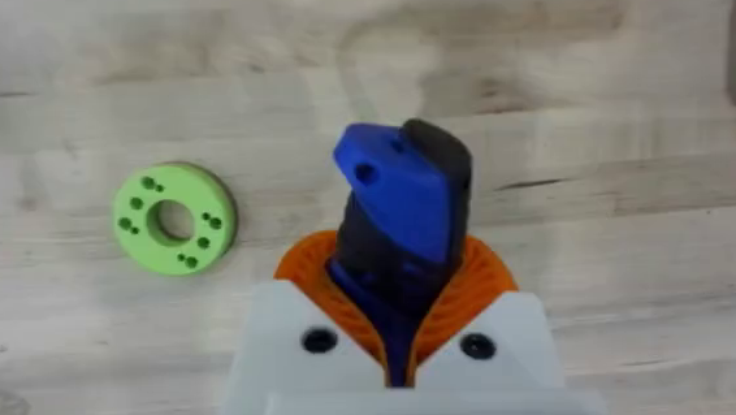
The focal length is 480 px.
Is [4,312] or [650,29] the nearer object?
[650,29]

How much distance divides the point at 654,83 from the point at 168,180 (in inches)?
14.94

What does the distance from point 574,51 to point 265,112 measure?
0.785 ft

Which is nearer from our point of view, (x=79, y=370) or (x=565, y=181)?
(x=565, y=181)

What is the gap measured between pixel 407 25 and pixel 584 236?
224 millimetres

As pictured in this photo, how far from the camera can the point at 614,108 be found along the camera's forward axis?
0.369m

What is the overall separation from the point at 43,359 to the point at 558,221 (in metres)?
0.462

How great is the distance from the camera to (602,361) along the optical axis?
42.6 centimetres

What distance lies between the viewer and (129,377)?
438 millimetres

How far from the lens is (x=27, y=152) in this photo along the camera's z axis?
385 mm

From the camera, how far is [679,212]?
390 mm

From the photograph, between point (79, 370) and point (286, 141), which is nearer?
point (286, 141)

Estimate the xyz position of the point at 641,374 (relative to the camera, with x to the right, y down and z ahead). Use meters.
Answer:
(0.248, 0.151, 0.429)

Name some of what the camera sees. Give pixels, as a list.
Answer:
- blue screwdriver (397, 195)

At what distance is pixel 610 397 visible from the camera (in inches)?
17.13

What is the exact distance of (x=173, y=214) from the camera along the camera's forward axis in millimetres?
391

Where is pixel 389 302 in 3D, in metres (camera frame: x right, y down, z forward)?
(0.008, 0.034, 0.172)

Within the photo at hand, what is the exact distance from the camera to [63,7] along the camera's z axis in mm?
354
